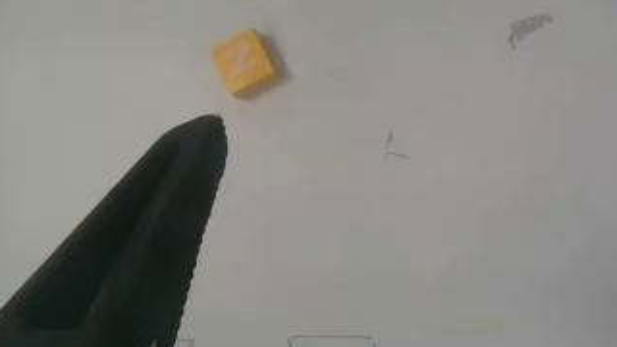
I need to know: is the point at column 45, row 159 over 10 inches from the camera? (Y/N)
Y
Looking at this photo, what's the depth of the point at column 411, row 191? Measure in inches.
14.2 inches
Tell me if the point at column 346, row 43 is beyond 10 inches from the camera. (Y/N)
Y
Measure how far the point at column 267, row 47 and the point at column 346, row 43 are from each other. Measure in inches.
1.9 inches
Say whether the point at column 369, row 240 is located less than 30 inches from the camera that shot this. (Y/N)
Y
